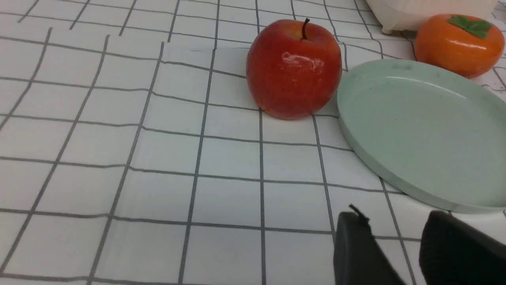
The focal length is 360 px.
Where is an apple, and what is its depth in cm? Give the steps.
Pixel: (294, 69)
Endpoints: (291, 19), (296, 119)
Apparent size = √((296 − 291)² + (119 − 19)²) = 100 px
Physical size ≈ 7.9 cm
Distance = focal length × physical size ÷ apparent size = 360 × 7.9 ÷ 100 = 28.4 cm
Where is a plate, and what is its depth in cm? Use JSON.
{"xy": [415, 130], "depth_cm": 31.5}
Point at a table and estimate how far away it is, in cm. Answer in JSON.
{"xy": [197, 178], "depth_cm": 24.9}
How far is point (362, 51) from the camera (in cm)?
41.2
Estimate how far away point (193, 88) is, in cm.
31.5
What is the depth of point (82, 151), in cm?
24.8
